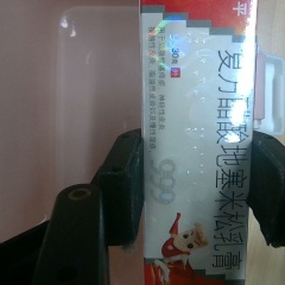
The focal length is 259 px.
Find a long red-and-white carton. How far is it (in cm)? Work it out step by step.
Location: (198, 119)
Endpoints: (143, 142), (251, 142)
Size in the image = 251 - 143 = 108 px
Real size: about 3.9 cm
Distance from the camera = focal length * real size / size in the image = 259 * 3.9 / 108 = 9.4 cm
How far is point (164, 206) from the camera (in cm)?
9.5
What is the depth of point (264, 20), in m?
0.252
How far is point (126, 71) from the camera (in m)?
0.255
